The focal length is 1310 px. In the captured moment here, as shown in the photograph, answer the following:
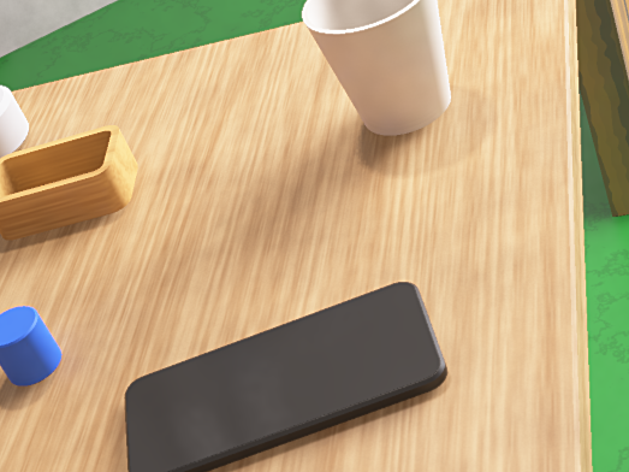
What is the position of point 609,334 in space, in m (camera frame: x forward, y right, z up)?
(1.917, 0.427, -0.142)

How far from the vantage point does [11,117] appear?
0.91 m

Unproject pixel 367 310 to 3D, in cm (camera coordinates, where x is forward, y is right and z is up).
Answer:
(64.7, 2.6, -3.6)

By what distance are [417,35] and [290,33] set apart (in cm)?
20.1

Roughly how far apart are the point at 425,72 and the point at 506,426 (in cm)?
24.9

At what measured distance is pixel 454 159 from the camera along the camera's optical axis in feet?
2.41

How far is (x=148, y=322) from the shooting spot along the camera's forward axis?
713mm

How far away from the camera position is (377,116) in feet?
2.51

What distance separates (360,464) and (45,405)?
0.19 metres

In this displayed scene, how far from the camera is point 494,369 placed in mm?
599

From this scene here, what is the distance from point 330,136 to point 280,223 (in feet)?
0.26

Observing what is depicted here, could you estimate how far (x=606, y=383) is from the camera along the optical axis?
6.056ft

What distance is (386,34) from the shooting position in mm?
719

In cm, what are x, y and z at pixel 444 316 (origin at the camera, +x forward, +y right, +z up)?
(63.8, 6.3, -3.9)

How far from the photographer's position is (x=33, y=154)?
0.85 meters

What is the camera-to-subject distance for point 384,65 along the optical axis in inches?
28.86
